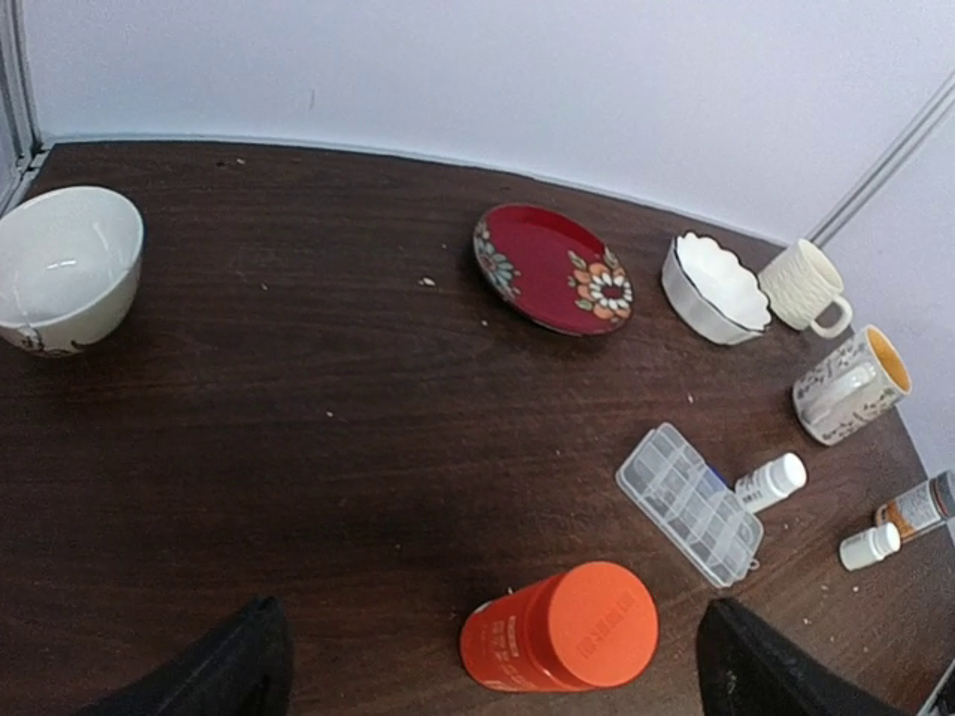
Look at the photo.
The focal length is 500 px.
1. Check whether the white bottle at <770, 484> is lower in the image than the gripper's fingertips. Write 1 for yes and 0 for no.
0
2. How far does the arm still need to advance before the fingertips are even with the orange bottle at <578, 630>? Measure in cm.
5.2 centimeters
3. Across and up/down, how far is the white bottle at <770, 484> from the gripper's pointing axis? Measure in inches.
Right by 8.8 inches and down by 5.6 inches
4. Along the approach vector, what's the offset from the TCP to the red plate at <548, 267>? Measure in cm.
38.1 centimeters
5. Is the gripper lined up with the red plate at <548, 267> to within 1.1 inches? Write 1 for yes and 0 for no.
0
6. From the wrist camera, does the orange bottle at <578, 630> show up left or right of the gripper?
Right
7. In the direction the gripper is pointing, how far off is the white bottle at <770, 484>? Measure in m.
0.229 meters
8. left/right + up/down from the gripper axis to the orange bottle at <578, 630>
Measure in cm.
Right by 3.1 centimeters and down by 7.1 centimeters
